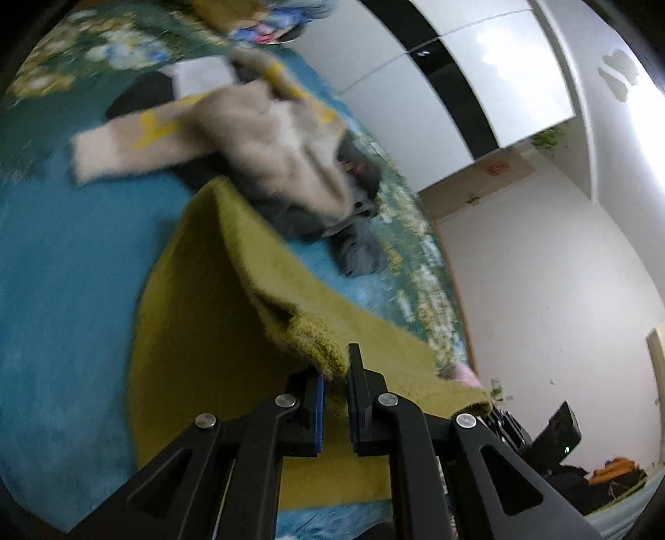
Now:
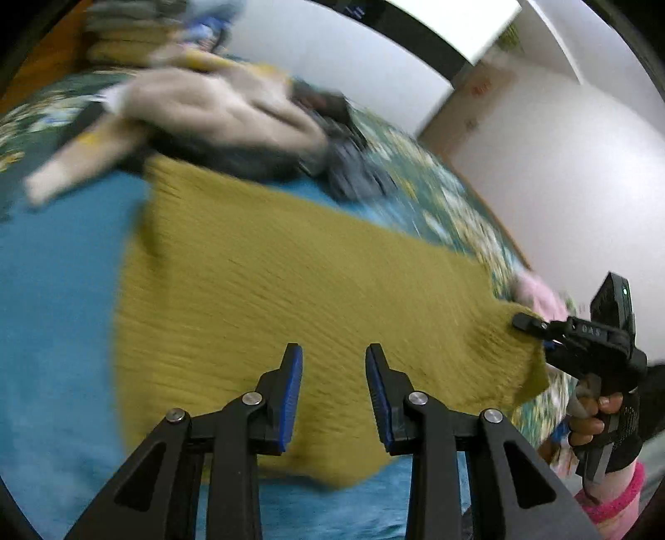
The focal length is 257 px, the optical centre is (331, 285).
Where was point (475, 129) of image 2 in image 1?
[474, 205]
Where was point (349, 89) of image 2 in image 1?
[379, 129]
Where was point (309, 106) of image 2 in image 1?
[349, 168]
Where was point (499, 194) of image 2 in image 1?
[471, 272]
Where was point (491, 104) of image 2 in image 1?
[499, 189]
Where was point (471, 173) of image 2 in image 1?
[453, 244]
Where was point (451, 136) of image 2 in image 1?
[448, 202]
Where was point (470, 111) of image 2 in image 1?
[477, 187]
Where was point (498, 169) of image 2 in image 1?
[478, 250]
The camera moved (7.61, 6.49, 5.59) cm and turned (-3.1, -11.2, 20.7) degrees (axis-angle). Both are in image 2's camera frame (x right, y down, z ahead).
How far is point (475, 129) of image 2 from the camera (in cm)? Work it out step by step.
In image 1: (474, 205)
Lens distortion: too large to triangulate
Depth by eye ~ 237.5 cm
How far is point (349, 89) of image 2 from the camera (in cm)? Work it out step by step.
In image 1: (379, 129)
Lens distortion: too large to triangulate
Depth by eye ~ 141.8 cm
